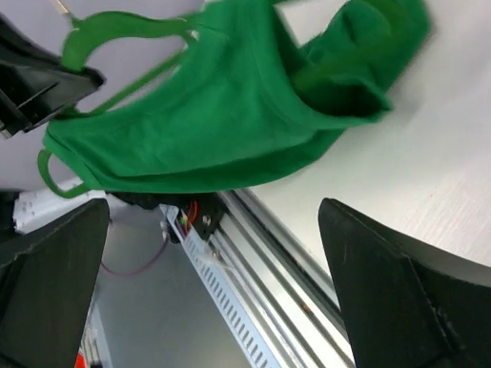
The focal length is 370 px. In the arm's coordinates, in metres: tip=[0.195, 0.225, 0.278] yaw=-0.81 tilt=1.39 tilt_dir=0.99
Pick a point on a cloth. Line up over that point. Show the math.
Cloth: at (253, 106)
Where the gripper would land: (472, 260)
Error right in the picture ~ -0.066 m
Error up in the picture ~ 0.111 m
Picture right, in the arm's axes = (cos(yaw), sin(yaw)) = (cos(-0.81), sin(-0.81)) = (0.689, -0.724)
Picture up, in the arm's axes = (-sin(yaw), cos(yaw)) = (0.724, 0.689)
Move = error right * picture right + error up * picture up = -0.066 * (0.689, -0.724) + 0.111 * (0.724, 0.689) = (0.035, 0.124) m
Goal = tip + move = (0.195, 0.225) + (0.035, 0.124) = (0.230, 0.349) m
Distance to move = sqrt(0.035**2 + 0.124**2) = 0.129 m
Lined up before moving (within 0.02 m)? 0.129 >= 0.02, so no
